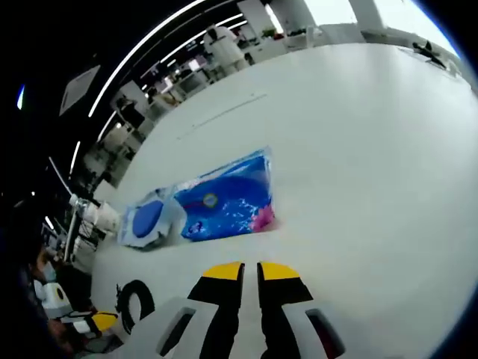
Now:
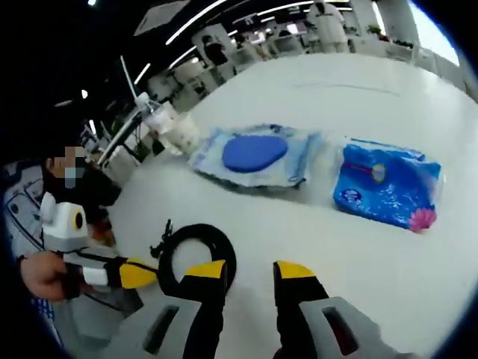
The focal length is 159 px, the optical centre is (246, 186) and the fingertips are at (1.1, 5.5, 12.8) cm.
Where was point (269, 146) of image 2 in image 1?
[152, 210]
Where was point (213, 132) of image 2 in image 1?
[126, 210]
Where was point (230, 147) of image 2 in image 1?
[135, 220]
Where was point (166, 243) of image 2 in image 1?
[120, 300]
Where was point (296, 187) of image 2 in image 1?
[161, 237]
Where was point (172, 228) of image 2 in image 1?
[120, 289]
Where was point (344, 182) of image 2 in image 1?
[192, 219]
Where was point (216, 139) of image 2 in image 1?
[128, 215]
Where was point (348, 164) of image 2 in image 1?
[186, 205]
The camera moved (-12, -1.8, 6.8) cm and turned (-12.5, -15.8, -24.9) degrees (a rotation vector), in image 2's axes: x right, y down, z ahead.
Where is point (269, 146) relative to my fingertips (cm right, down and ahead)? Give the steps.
In image 1: (152, 210)
Lens distortion: too large to triangulate
Estimated depth ~ 21.4 cm
Right of the camera ~ 3.3 cm
Down from the camera ~ -5.6 cm
From the fingertips = (right, down, depth) - fingertips = (3.3, -5.6, 21.4) - (1.1, 5.5, 12.8) = (2.2, -11.1, 8.6) cm
Between the fingers? no
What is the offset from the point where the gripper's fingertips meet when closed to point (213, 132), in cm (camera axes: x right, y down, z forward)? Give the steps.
In image 1: (126, 210)
Lens distortion: too large to triangulate
Estimated depth ~ 28.6 cm
Right of the camera ~ -6.3 cm
Down from the camera ~ -10.3 cm
From the fingertips = (right, down, depth) - fingertips = (-6.3, -10.3, 28.6) - (1.1, 5.5, 12.8) = (-7.4, -15.8, 15.8) cm
Between the fingers? no
